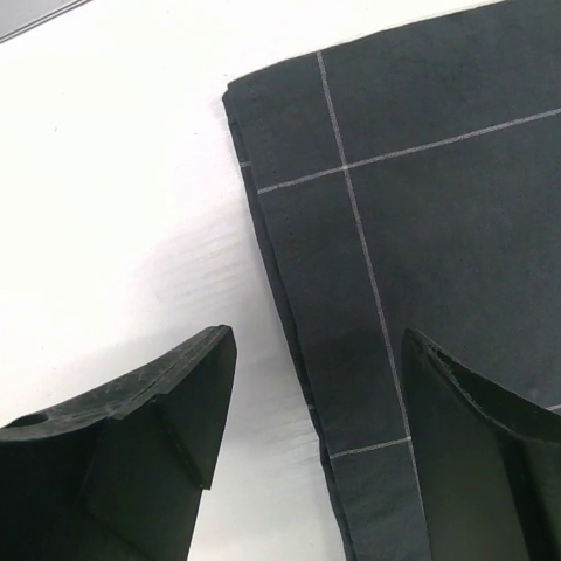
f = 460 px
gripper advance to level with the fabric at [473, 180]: 4.1 cm
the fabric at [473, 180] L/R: right
